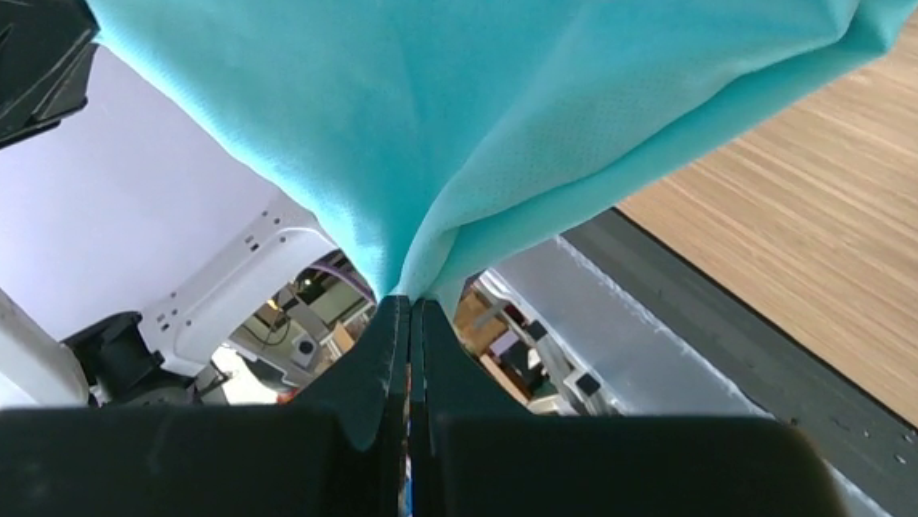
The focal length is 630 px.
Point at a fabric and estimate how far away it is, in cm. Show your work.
Pixel: (463, 37)
Edges: (134, 66), (856, 66)
Apparent size = 856 - 134 = 722 px
True size ≈ 22.0 cm
Distance = focal length * true size / apparent size = 630 * 22.0 / 722 = 19.2 cm
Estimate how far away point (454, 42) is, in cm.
18.4
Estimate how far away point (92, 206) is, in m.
0.755
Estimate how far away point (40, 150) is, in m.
0.688
